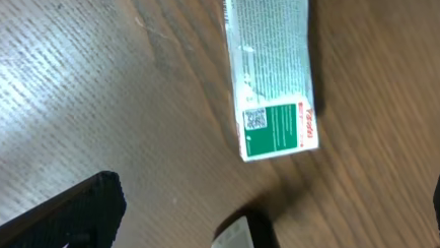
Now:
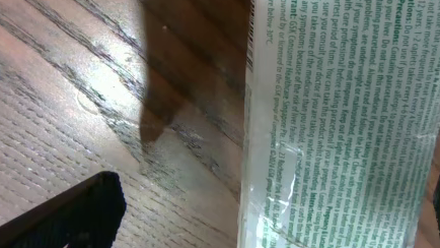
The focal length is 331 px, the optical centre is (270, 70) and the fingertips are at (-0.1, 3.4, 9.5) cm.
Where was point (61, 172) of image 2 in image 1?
[111, 56]
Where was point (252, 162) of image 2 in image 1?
[235, 61]
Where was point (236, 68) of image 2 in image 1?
[218, 16]
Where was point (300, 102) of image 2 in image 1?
[249, 28]
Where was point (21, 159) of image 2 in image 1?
[91, 43]
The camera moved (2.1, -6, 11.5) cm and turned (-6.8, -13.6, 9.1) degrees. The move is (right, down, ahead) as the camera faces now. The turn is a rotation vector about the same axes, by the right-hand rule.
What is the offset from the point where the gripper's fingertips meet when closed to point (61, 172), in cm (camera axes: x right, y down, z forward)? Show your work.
Match in image 1: (111, 56)
Lens distortion: small
Corrected for the turn = (111, 56) rotated by (6.8, 13.6, -9.1) degrees = (195, 37)
Parallax in y = 37 - 172 = -135 px
Pixels from centre = 37 - 70 = -33 px
Depth = (focal length * move down - pixels from centre * move ahead) / parallax = (331 * (-6) - (-33) * 11.5) / (-135) = (-1986 - (-379.5)) / (-135) = -1606.5 / (-135) = 11.9 cm
Right of the camera = (x - centre x) * depth / focal length = (61 - 270) * 11.9 / 331 = -7.5 cm
Down from the camera = (y - centre y) * depth / focal length = (172 - 70) * 11.9 / 331 = 3.7 cm
Offset = (right, down, depth) - fingertips = (-7.5, 3.7, 11.9) - (-0.1, 3.4, 9.5) = (-7.4, 0.3, 2.4) cm
Would closing now pinch that exact spot? no
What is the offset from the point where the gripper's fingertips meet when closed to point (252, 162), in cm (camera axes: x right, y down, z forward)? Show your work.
Match in image 1: (235, 61)
Lens distortion: small
Corrected for the turn = (235, 61) rotated by (6.8, 13.6, -9.1) degrees = (310, 21)
Parallax in y = 21 - 162 = -141 px
Pixels from centre = 21 - 70 = -49 px
Depth = (focal length * move down - pixels from centre * move ahead) / parallax = (331 * (-6) - (-49) * 11.5) / (-141) = (-1986 - (-563.5)) / (-141) = -1422.5 / (-141) = 10.1 cm
Right of the camera = (x - centre x) * depth / focal length = (252 - 270) * 10.1 / 331 = -0.5 cm
Down from the camera = (y - centre y) * depth / focal length = (162 - 70) * 10.1 / 331 = 2.8 cm
Offset = (right, down, depth) - fingertips = (-0.5, 2.8, 10.1) - (-0.1, 3.4, 9.5) = (-0.4, -0.6, 0.6) cm
Would closing now pinch that exact spot? maybe
